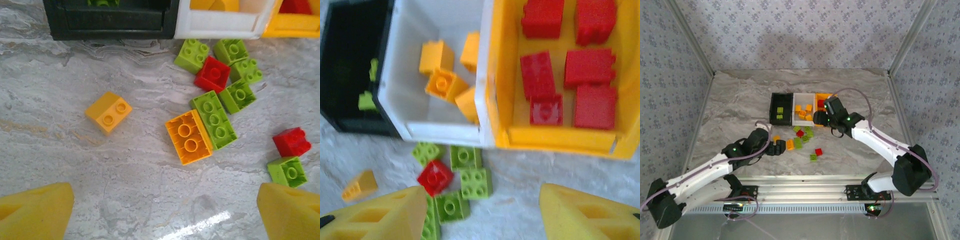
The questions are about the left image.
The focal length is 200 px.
Side of the green brick @ 287,170 with respect to the end effector: left or right? Reply in plain English. The answer is right.
what's the in-plane offset to the smaller yellow brick @ 108,112 from the tool tip's line
Reply in plain English. 50 mm left and 3 mm up in the gripper's frame.
I'm aiming for the orange brick @ 189,137: left or right from here? Reply in plain English. I'd say right.
For alignment with the red brick @ 291,141, would you move the gripper left or right? Reply in plain English. For the red brick @ 291,141, it's right.
